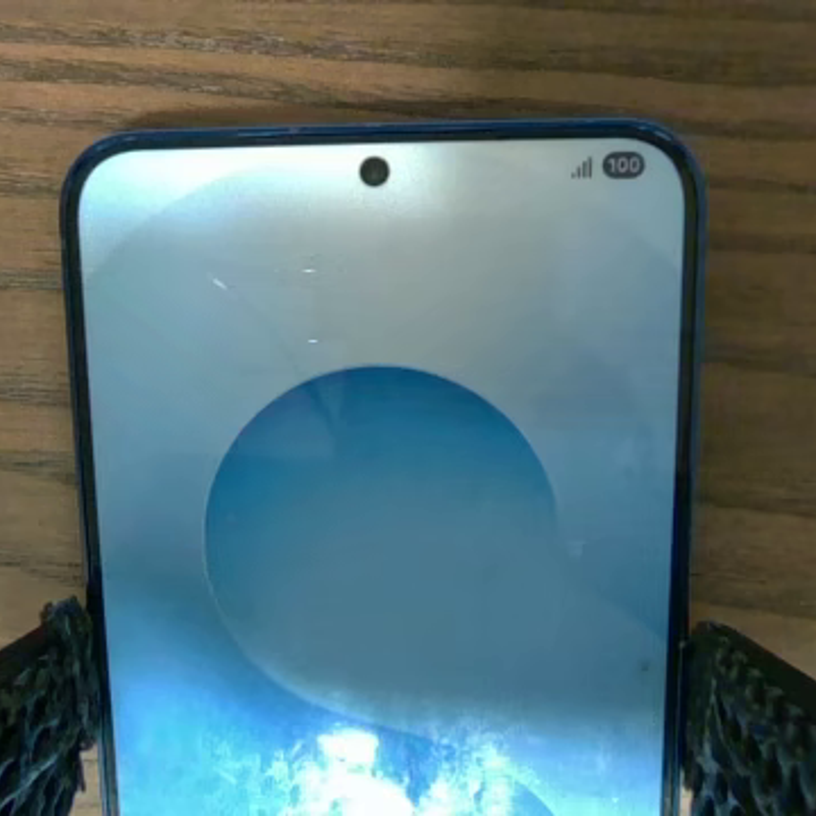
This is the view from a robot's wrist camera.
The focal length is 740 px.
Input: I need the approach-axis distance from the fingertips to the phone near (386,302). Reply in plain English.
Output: It's 1.4 cm.
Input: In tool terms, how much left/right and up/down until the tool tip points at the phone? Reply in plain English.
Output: The move is 0.1 cm to the right and 4.5 cm up.
